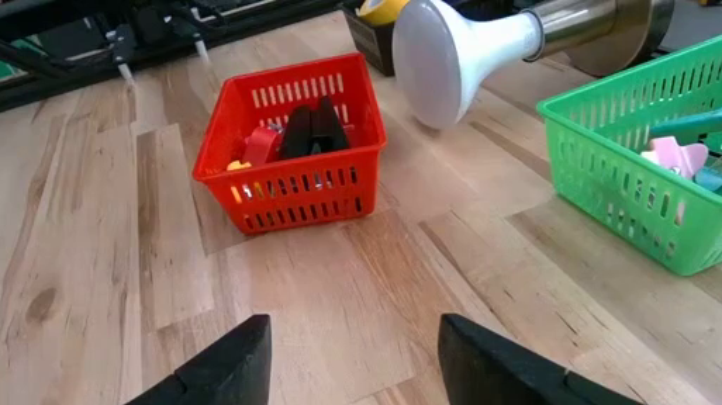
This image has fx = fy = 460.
To grasp the red basket at pixel (x=296, y=191), the jaws have to slide left.
Depth-wise, along the approach, the red basket at pixel (x=296, y=191) lies in front of the fingers by 0.182 m.
